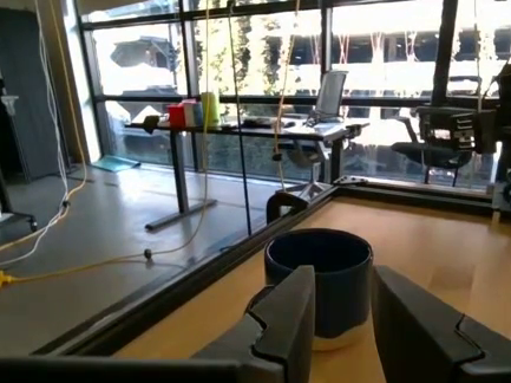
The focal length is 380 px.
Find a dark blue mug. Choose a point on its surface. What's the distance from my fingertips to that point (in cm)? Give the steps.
Where the fingertips would meet: pixel (331, 283), depth: about 11.0 cm
Dark blue mug: pixel (328, 248), depth: about 42.8 cm
Ahead = object depth - fingertip depth = 42.8 - 11.0 = 31.8 cm
Right of the fingertips: about 2.6 cm
Down from the fingertips: about 1.7 cm
Total distance = sqrt(ahead^2 + right^2 + down^2) = sqrt(31.8^2 + 2.6^2 + 1.7^2) = 32.0 cm
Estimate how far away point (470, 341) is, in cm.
6.3
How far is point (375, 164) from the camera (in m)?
3.326
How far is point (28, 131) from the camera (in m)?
3.710
